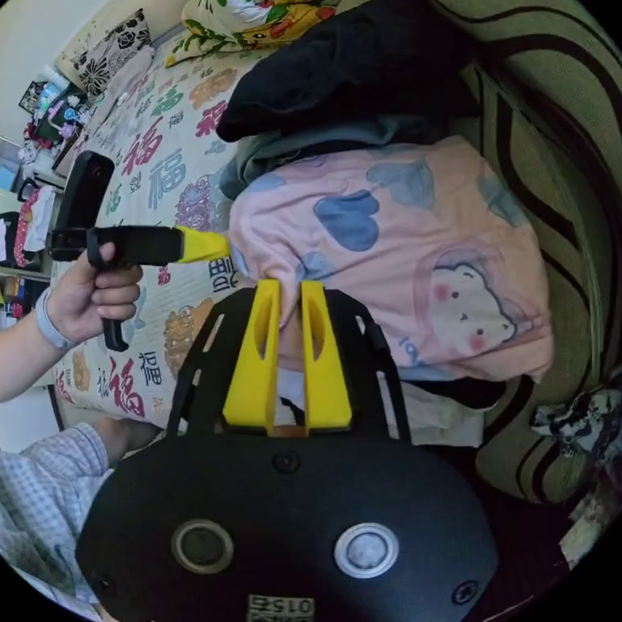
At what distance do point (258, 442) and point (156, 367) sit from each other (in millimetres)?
502

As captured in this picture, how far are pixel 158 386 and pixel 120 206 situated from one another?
51.1 centimetres

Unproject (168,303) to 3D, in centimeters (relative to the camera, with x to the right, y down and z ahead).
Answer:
(-28.8, -1.0, 40.4)

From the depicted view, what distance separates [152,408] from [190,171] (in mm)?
556

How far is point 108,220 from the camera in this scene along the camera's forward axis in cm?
47.0

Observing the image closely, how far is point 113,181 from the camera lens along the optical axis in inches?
18.81

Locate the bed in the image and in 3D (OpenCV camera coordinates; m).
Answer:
(170, 162), at (-0.348, -0.365, 0.415)

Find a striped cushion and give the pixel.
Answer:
(571, 105)

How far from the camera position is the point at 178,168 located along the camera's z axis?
1.340 feet

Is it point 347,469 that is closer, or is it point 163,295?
point 347,469

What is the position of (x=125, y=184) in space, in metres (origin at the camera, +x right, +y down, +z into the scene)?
(-0.548, -0.362, 0.457)

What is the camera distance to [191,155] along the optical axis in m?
0.401

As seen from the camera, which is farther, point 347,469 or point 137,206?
point 137,206

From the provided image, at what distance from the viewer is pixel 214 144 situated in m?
0.389

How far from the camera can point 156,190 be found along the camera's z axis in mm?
421

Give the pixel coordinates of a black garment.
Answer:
(355, 65)

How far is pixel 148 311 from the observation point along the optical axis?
420mm

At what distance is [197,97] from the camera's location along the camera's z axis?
0.413m

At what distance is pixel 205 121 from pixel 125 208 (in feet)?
1.065

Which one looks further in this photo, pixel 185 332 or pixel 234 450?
pixel 185 332
